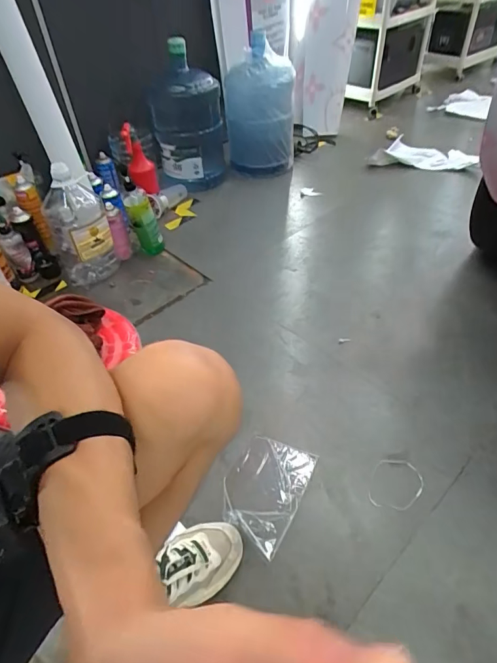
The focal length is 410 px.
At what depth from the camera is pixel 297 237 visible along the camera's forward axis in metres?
1.409

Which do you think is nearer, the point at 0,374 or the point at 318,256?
the point at 0,374

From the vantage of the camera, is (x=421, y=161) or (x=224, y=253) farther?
(x=421, y=161)

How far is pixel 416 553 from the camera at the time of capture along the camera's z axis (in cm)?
70.3

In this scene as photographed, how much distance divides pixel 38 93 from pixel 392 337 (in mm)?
1136

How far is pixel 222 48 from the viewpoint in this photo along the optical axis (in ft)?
5.453

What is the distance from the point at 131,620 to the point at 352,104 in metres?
2.797

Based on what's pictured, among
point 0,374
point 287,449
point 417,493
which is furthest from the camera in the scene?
point 287,449

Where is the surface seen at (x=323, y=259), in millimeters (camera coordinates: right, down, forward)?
(246, -237, 1343)

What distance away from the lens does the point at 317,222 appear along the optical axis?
1.447m

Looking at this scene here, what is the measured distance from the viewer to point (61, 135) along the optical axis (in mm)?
1170

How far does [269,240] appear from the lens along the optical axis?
141.1cm

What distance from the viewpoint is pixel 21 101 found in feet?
3.647

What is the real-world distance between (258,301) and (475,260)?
0.702 metres

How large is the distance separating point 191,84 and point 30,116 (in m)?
0.565

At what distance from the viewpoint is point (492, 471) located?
2.414 feet

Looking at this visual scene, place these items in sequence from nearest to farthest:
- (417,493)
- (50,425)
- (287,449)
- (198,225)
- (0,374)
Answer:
(50,425)
(0,374)
(417,493)
(287,449)
(198,225)

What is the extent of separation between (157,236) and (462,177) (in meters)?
1.179

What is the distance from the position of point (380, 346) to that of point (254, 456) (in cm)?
41.5

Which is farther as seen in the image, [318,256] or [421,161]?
[421,161]

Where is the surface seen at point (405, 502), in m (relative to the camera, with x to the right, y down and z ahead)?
(0.284, 0.310, 0.742)

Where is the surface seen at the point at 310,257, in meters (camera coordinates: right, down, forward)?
(0.197, -0.234, 1.287)

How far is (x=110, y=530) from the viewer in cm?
20.9
